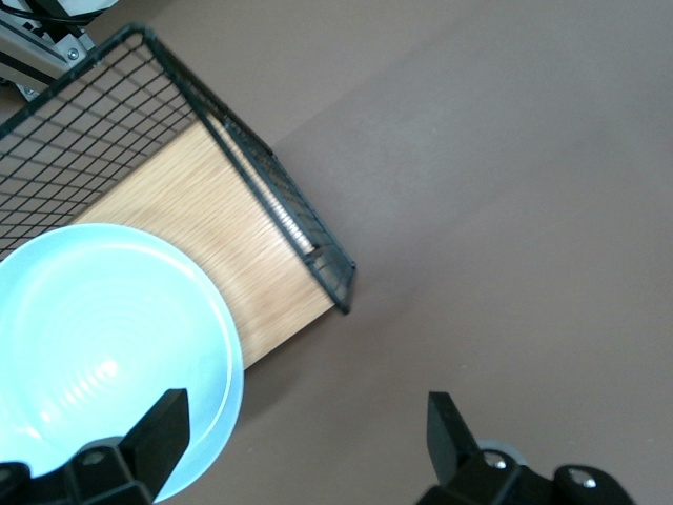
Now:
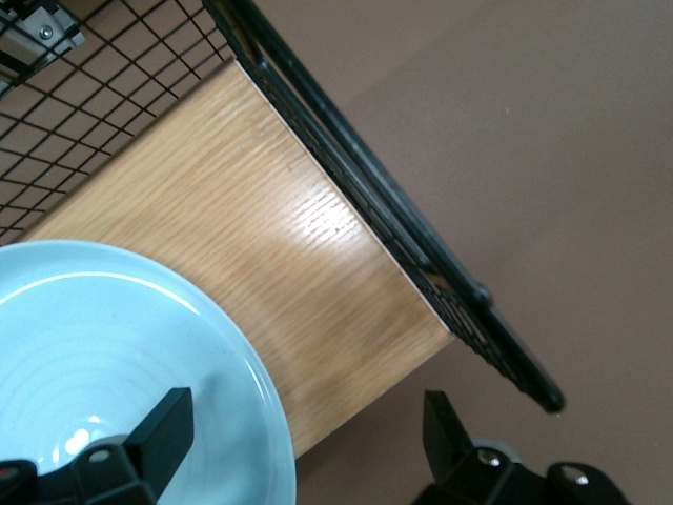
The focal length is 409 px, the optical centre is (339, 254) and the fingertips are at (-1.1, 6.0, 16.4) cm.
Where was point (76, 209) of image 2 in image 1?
[108, 203]
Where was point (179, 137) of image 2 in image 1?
[176, 158]
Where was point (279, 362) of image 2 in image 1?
[238, 305]
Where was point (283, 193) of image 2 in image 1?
[242, 198]
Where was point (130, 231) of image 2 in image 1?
[144, 218]
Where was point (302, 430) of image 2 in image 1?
[251, 349]
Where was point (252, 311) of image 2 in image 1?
[222, 272]
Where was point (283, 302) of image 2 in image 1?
[241, 267]
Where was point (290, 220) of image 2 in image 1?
[246, 216]
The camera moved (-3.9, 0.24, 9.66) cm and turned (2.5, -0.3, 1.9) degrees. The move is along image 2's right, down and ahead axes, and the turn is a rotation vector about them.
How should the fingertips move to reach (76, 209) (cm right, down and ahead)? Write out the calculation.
Match in image 1: (108, 203)
Lens distortion: small
Without the rotation = (108, 203) rotated by (-2.5, 0.3, -1.9) degrees = (110, 229)
Parallax in x = 110 - 76 = 34 px
Pixels from centre = 110 - 339 = -229 px
Depth = (focal length * move right - pixels from centre * move ahead) / parallax = (409 * (-3.9) - (-229) * 9.66) / 34 = (-1595.1 - (-2212.14)) / 34 = 617.04 / 34 = 18.1 cm
Right of the camera ≈ -11.8 cm
Down from the camera ≈ -2.0 cm
From the fingertips = (right, down, depth) - fingertips = (-11.8, -2.0, 18.1) - (-1.1, 6.0, 16.4) = (-10.7, -8.0, 1.7) cm
Would closing now pinch that exact spot? no
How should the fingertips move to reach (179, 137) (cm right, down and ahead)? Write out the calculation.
Match in image 1: (176, 158)
Lens distortion: small
Without the rotation = (176, 158) rotated by (-2.5, 0.3, -1.9) degrees = (177, 182)
Parallax in y = 182 - 137 = 45 px
Pixels from centre = 182 - 254 = -72 px
Depth = (focal length * move down - pixels from centre * move ahead) / parallax = (409 * 0.24 - (-72) * 9.66) / 45 = (98.16 - (-695.52)) / 45 = 793.68 / 45 = 17.6 cm
Right of the camera = (x - centre x) * depth / focal length = (179 - 339) * 17.6 / 409 = -6.9 cm
Down from the camera = (y - centre y) * depth / focal length = (137 - 254) * 17.6 / 409 = -5.0 cm
From the fingertips = (right, down, depth) - fingertips = (-6.9, -5.0, 17.6) - (-1.1, 6.0, 16.4) = (-5.8, -11.0, 1.2) cm
Would closing now pinch that exact spot? no
